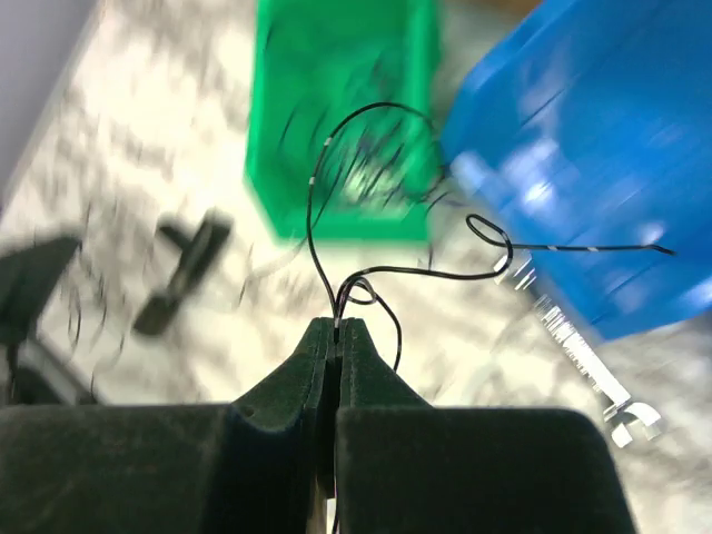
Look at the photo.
1. How far off is the blue bin seen at column 601, row 134 from the spot at pixel column 581, row 293? I need it in centimetres. Roughly is fine.
Roughly 12 cm
2. For the log: distance between the spot at pixel column 650, row 146 and the spot at pixel column 164, row 448? I need it in centimetres. Roughly is fine.
Roughly 33 cm
3. From this vantage point, how far off is the blue bin seen at column 601, row 134? I need it in centimetres. Roughly is fine.
Roughly 29 cm
4. The spot at pixel column 581, row 293 and the spot at pixel column 309, row 411: which one is nearer to the camera?
The spot at pixel column 309, row 411
5. Depth estimate for the spot at pixel column 650, row 146, please. I need it in centimetres. Roughly is fine.
Roughly 28 cm
